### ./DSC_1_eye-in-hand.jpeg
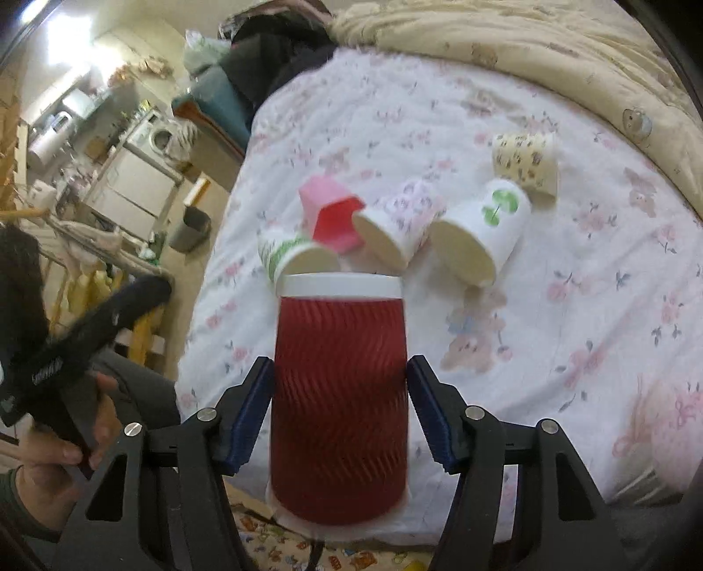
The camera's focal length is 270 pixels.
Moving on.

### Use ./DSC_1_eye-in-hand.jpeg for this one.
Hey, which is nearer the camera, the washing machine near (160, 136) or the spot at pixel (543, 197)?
the spot at pixel (543, 197)

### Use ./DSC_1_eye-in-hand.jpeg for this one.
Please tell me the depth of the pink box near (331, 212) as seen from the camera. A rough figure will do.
approximately 25 cm

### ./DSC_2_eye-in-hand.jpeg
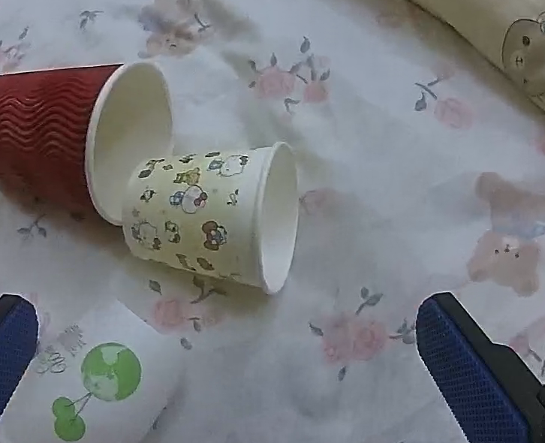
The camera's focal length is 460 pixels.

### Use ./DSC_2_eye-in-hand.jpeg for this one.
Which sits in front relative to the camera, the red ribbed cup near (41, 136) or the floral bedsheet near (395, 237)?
the red ribbed cup

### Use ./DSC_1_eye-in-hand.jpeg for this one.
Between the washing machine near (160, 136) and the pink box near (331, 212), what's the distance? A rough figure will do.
approximately 291 cm

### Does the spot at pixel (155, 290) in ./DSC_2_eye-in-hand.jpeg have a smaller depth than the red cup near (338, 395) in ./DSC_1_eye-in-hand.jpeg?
no

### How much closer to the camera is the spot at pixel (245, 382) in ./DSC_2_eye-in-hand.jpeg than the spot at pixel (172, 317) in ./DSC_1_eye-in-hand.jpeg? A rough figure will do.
115 cm

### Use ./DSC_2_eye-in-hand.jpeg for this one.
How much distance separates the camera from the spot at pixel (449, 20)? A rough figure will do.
approximately 25 cm

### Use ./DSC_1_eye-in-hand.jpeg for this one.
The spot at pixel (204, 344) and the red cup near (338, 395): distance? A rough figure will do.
approximately 29 cm

